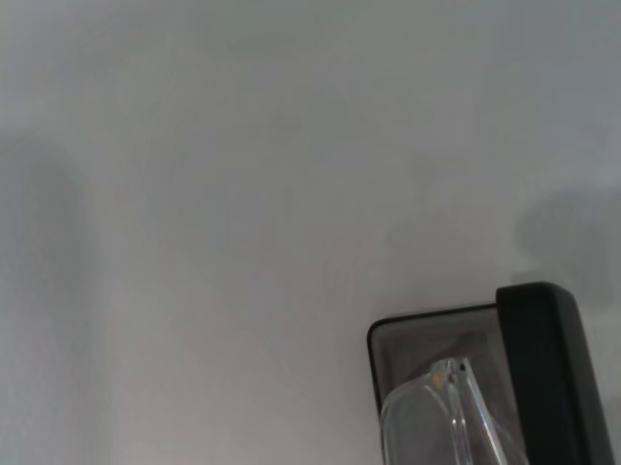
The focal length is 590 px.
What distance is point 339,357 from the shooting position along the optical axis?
0.840 feet

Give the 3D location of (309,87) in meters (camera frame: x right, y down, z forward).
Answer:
(-0.004, -0.071, 0.284)

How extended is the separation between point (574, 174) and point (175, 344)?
19.2 centimetres

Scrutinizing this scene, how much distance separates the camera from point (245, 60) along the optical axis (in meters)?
0.288

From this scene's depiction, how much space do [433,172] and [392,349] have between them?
0.083m

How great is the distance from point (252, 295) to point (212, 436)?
62mm

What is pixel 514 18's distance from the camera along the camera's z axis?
0.935ft

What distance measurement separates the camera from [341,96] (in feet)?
0.925

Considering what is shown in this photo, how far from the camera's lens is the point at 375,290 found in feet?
0.857

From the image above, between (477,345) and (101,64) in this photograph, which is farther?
(101,64)

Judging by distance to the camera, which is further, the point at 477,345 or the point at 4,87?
the point at 4,87

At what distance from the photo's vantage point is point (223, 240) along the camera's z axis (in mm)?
269

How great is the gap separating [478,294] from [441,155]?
0.066 metres

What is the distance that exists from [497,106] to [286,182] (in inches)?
4.13

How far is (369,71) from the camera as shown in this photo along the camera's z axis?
284mm

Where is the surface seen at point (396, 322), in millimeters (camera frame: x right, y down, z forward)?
(34, 38, 251)

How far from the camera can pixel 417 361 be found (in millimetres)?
244

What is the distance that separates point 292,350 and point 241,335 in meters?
0.024

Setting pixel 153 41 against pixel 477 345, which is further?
pixel 153 41

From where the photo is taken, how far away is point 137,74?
0.288 meters

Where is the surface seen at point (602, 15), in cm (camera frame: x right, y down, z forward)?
(13.4, -10.3, 27.9)
